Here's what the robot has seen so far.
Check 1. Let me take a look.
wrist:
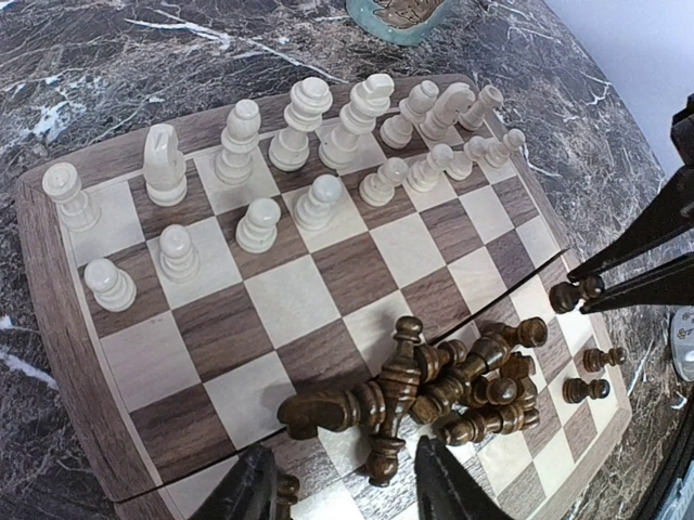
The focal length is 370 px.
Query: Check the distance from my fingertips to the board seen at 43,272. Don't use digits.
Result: One hundred thirty-one millimetres.
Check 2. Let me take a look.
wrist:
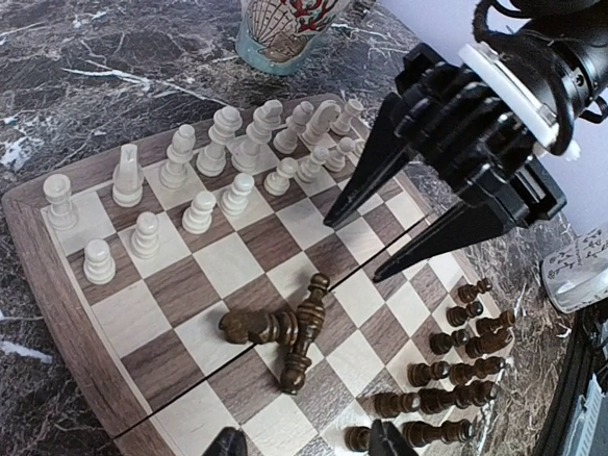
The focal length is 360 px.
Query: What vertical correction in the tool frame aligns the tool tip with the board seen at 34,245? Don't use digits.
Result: Up: thirty millimetres.
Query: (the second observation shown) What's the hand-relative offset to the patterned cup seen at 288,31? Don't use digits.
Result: Left: fourteen millimetres, up: one hundred fifty-three millimetres, forward: two hundred seventy-three millimetres.
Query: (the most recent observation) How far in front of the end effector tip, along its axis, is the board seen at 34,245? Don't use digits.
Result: Seventy-three millimetres.
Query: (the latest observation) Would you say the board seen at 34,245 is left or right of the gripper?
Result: Left.
